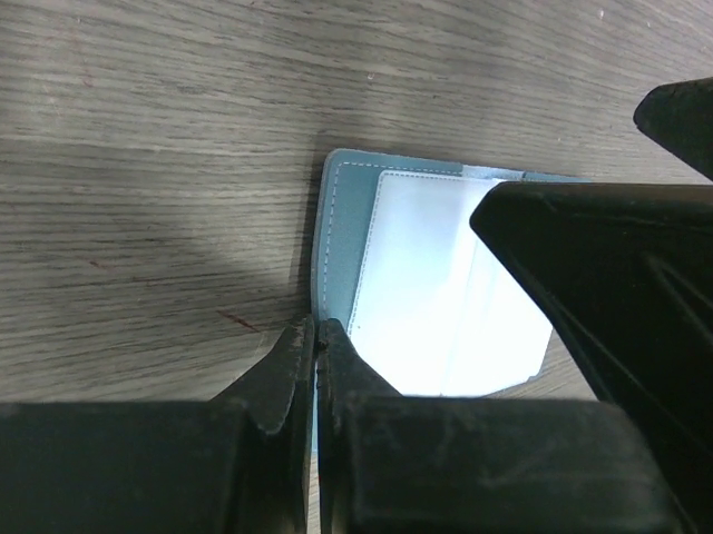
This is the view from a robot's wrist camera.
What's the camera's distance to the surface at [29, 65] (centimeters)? roughly 9.0 centimeters
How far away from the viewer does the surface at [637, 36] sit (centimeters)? roughly 23.4 centimeters
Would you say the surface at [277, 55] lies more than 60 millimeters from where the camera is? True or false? true
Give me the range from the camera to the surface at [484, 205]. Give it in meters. roughly 0.106 meters
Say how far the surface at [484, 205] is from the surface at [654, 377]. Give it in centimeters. roughly 4.5 centimeters
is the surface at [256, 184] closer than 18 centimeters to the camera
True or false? true
